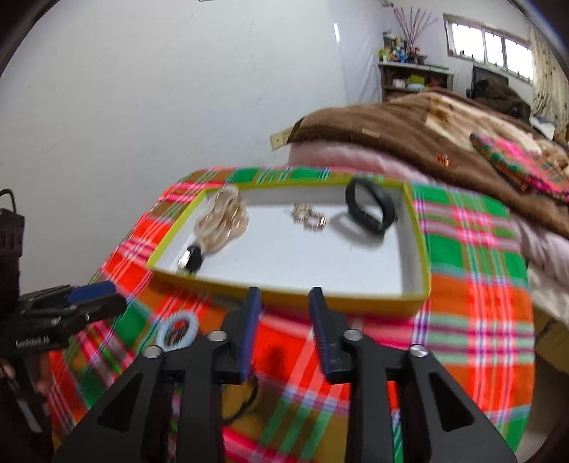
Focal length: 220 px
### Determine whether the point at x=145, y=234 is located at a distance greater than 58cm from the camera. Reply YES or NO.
NO

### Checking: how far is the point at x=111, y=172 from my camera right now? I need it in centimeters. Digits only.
65.5

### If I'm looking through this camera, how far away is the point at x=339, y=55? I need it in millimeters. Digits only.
1161

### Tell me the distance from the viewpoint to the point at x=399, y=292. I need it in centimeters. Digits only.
16.8

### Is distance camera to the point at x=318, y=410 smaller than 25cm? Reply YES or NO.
YES

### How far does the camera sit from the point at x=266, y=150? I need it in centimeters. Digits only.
116.0

